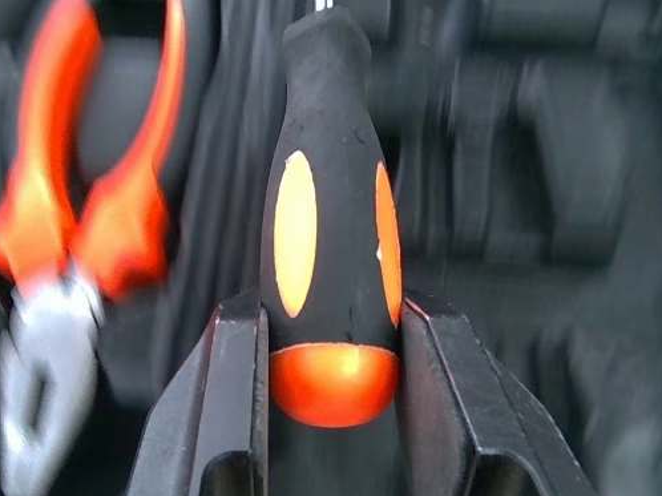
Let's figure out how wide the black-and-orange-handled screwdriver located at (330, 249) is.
1.0 in
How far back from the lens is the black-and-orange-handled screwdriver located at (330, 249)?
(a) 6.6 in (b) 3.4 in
(b)
